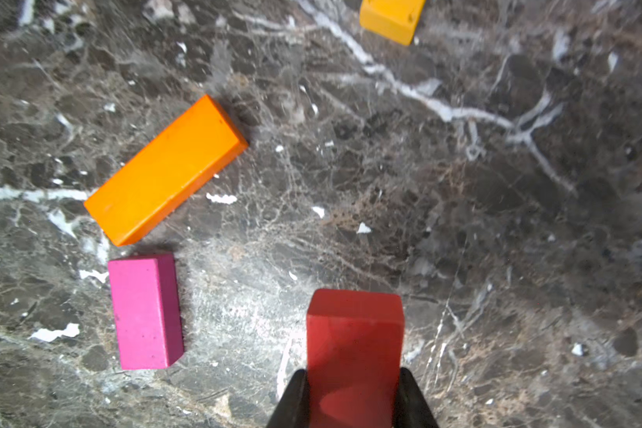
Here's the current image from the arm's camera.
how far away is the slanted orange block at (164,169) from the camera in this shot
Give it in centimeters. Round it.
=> 14 cm.
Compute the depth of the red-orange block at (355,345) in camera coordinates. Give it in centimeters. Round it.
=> 8 cm.
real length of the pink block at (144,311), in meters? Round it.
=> 0.06 m.
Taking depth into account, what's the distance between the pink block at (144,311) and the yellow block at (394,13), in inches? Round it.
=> 8 in.
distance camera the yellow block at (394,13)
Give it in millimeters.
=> 132 mm.
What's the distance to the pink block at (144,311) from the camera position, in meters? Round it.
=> 0.15 m.
